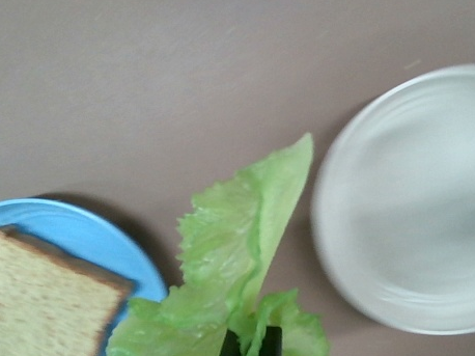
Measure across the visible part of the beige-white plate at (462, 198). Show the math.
Physical size: about 20.8 cm
Edge pixels: (447, 68), (471, 332)
Size in the image = sqrt((471 - 447)^2 + (332 - 68)^2) = 265 px
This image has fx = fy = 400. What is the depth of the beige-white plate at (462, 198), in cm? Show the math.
Depth = focal length * physical size / size in the image = 400 * 20.8 / 265 = 31.4 cm
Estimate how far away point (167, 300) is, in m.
0.152
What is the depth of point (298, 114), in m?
0.309
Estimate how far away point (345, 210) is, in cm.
32.0
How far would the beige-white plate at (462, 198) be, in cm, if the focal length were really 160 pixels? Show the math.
Depth = focal length * physical size / size in the image = 160 * 20.8 / 265 = 12.6 cm
